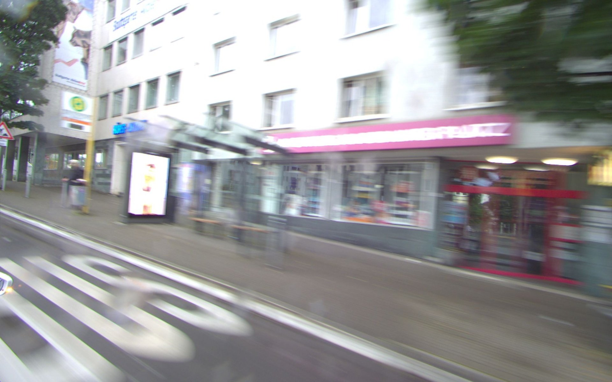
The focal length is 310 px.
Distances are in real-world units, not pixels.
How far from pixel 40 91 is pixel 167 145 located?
1531cm

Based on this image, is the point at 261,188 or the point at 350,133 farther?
the point at 261,188

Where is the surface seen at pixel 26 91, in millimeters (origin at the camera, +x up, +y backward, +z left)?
(5325, -16068, 14367)

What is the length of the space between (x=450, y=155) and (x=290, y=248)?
5129 mm

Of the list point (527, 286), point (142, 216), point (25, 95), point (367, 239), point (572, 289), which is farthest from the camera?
point (25, 95)

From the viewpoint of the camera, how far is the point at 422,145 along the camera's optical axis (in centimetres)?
841

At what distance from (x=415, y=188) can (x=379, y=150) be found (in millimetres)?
1599

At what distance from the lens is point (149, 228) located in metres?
8.33

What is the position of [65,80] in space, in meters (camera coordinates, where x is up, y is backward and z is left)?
(7.15, -19.64, 15.10)

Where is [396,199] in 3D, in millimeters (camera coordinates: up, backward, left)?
(9, -10024, -2846)

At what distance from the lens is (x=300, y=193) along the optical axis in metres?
12.2

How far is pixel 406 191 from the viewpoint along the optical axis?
9.83 m

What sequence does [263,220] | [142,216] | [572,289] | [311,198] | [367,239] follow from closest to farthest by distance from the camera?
[572,289] → [142,216] → [367,239] → [311,198] → [263,220]

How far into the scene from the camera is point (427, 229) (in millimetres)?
9063

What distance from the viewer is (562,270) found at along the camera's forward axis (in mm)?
8906

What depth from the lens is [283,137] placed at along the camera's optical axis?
11200mm

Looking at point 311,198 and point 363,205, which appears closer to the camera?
point 363,205

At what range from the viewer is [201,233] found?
8.51m

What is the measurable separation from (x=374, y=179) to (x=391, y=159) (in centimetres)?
90

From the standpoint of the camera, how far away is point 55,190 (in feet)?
57.4

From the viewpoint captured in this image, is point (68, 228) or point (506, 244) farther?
point (506, 244)

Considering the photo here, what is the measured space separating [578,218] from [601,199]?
190 centimetres

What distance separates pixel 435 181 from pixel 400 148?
4.51ft
